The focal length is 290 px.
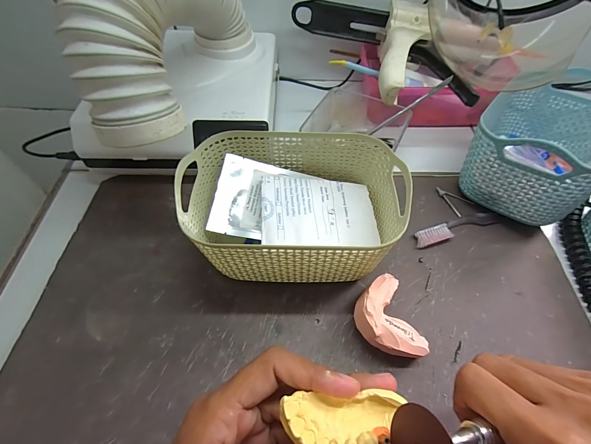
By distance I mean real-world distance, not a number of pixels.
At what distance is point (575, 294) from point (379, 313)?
7.88 inches

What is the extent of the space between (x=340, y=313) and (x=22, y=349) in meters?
0.260

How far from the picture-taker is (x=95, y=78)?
19.2cm

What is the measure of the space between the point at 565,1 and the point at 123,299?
21.23 inches

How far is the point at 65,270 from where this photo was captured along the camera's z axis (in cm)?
27.7

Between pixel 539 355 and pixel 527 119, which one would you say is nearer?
pixel 539 355

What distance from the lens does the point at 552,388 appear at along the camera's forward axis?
0.416ft

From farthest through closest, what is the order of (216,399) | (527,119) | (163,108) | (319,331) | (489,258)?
(527,119) > (489,258) > (319,331) > (163,108) > (216,399)

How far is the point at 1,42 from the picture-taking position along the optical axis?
543 millimetres

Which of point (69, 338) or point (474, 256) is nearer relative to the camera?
point (69, 338)

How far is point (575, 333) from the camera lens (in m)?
0.235

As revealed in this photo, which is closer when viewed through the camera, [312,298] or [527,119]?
[312,298]

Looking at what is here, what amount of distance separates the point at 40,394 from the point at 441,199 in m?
0.399

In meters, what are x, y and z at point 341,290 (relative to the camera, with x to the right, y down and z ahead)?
(0.043, 0.064, 0.261)

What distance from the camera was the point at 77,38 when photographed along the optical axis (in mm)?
182

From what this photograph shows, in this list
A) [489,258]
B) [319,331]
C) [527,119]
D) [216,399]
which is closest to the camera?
[216,399]

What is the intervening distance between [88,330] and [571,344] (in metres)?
0.408

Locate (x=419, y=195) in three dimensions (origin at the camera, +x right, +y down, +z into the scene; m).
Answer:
(0.142, -0.030, 0.321)

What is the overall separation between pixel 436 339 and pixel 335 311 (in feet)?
0.291

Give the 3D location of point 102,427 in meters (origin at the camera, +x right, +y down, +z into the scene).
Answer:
(-0.138, 0.148, 0.211)

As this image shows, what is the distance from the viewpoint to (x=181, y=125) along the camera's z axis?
22.7 centimetres

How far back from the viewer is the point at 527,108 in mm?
347

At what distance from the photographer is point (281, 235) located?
0.236 m
